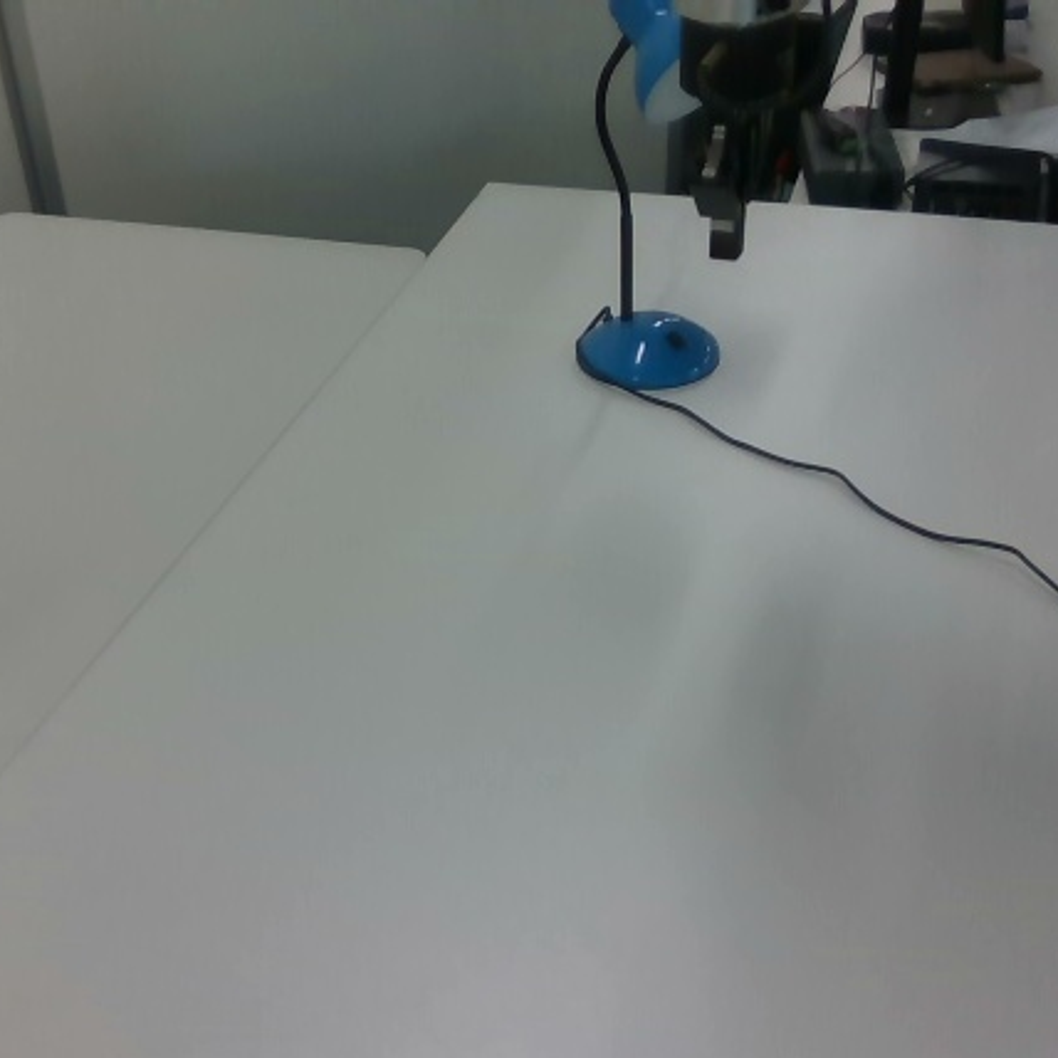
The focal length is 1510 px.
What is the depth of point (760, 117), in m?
1.04
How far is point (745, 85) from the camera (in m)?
0.98
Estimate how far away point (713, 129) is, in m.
1.01
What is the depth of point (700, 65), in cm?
98.8
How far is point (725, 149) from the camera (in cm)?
101.1
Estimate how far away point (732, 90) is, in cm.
98.7
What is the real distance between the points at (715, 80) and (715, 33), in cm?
3.0
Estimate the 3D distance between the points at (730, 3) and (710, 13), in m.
0.01
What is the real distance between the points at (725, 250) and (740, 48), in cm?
15.7
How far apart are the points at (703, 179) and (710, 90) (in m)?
0.06
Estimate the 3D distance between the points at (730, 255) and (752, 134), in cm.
9.6
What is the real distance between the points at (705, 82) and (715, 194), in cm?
7.4
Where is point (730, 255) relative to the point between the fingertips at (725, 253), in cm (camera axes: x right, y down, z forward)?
0.0, 0.5, -1.6
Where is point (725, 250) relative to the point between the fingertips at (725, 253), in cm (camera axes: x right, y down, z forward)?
-0.4, 0.2, -1.8
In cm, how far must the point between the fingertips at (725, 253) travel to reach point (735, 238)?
2.1
